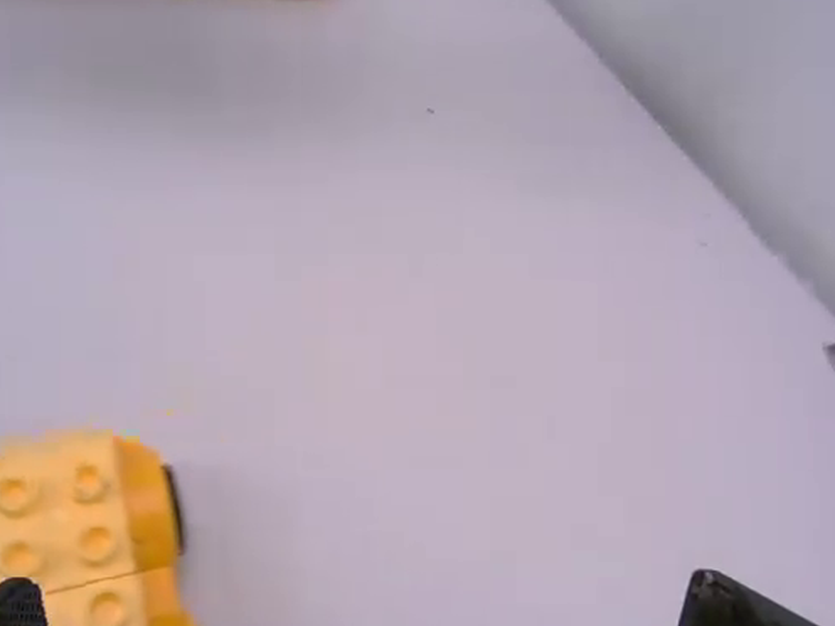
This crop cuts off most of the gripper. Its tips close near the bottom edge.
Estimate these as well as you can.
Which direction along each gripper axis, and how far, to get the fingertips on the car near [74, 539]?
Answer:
Left by 2.6 inches / down by 1.1 inches / forward by 1.9 inches
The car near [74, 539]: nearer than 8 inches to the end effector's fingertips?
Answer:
Yes
